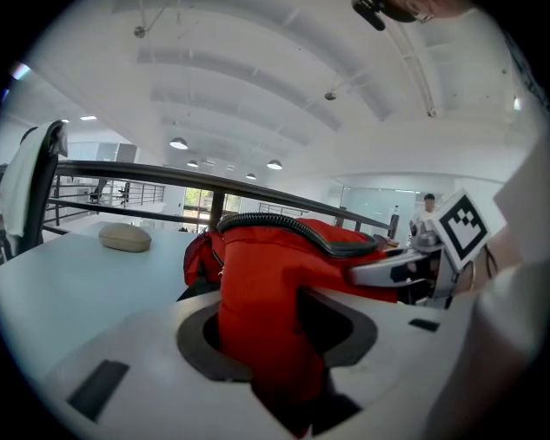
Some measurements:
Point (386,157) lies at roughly 92.7 inches from the camera.
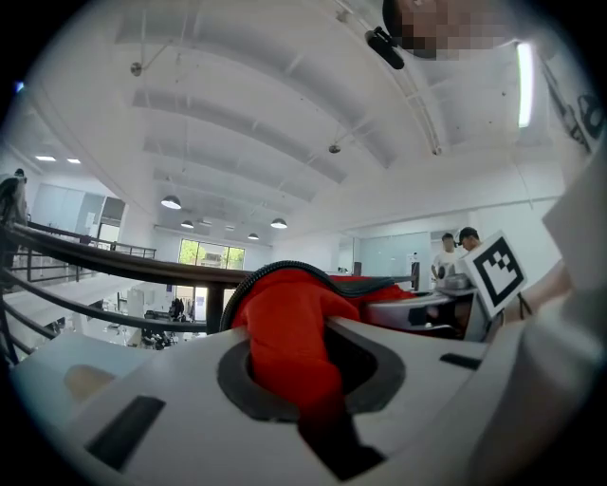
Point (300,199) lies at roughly 211.6 inches from the camera.
